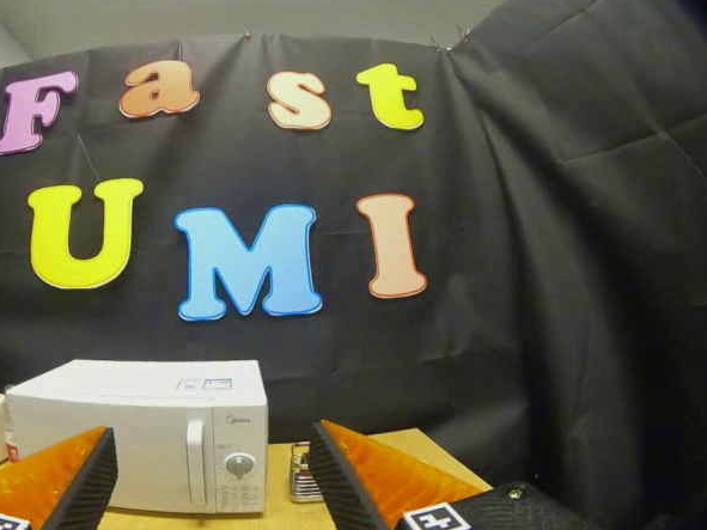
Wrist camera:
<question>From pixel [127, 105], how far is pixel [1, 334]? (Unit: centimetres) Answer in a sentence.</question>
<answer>From pixel [127, 105] to pixel [1, 334] it is 82.8 centimetres.</answer>
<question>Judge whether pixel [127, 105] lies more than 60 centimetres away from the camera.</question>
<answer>yes</answer>
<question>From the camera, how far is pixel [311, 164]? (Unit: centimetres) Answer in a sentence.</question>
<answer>The estimated depth of pixel [311, 164] from the camera is 100.9 centimetres.</answer>
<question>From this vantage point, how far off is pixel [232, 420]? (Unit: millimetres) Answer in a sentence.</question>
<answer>The distance between the lens and pixel [232, 420] is 478 millimetres.</answer>
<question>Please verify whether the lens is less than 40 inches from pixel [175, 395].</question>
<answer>yes</answer>
